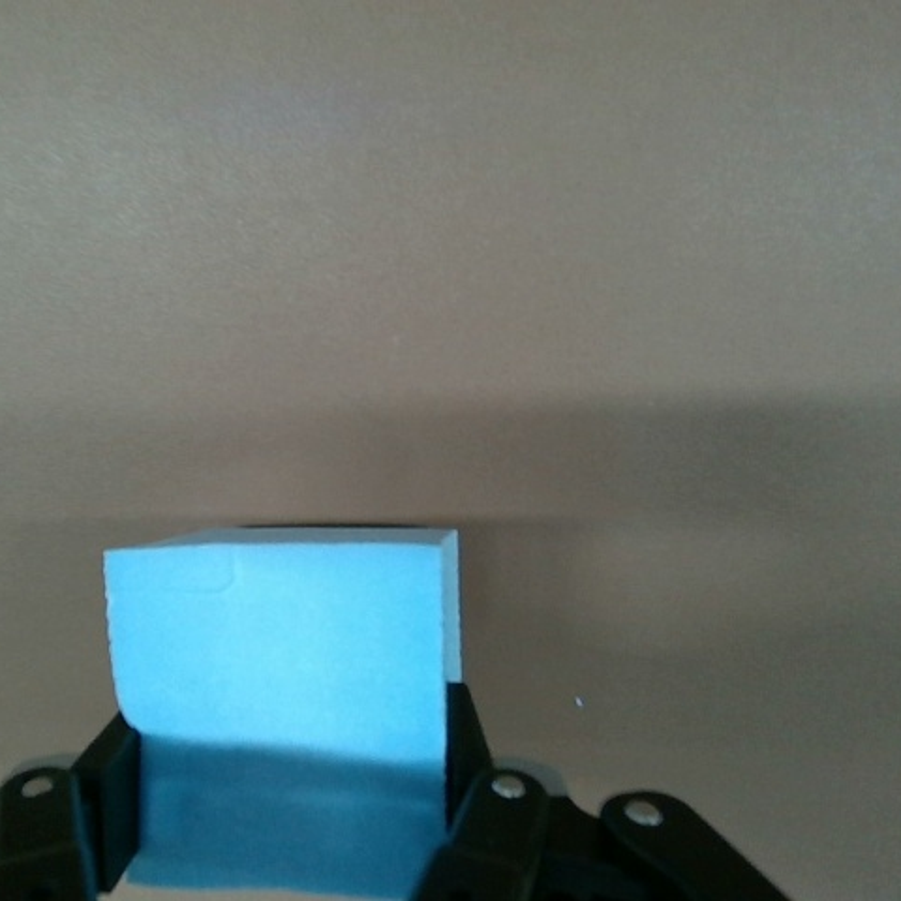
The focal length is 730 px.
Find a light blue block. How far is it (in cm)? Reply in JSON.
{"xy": [286, 657], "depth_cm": 12.7}
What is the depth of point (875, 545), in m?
0.18
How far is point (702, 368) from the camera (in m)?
0.17
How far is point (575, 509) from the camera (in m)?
0.18
